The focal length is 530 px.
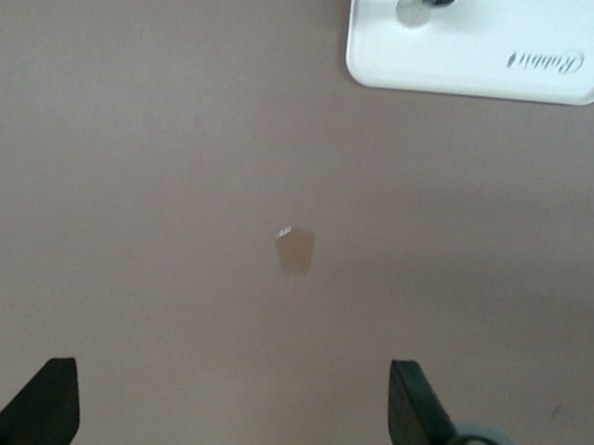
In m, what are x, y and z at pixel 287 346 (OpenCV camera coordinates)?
(-0.013, 0.156, 0.682)

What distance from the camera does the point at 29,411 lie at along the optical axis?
12.1 centimetres

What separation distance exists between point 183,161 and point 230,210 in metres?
0.083

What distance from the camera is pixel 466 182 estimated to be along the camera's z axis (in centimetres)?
65.1

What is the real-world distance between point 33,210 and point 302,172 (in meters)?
0.343

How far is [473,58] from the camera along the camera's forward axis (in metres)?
0.626

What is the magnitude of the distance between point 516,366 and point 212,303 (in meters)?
0.391

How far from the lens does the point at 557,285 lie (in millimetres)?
673

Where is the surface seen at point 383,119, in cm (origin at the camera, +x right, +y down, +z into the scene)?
(10.3, -12.4, 63.7)

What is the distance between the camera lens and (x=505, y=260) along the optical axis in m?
0.667

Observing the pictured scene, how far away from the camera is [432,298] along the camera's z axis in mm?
674

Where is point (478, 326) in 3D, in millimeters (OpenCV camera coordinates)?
(225, 129, 680)

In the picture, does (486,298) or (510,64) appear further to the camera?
(486,298)

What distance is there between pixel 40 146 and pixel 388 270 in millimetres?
461

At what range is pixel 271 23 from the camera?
0.618 meters

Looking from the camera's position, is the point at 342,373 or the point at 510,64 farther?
the point at 342,373

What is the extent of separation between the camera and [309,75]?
628 millimetres

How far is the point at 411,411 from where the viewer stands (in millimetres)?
130

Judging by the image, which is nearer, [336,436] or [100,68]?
[100,68]

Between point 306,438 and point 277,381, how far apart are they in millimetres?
86

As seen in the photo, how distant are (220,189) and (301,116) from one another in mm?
132
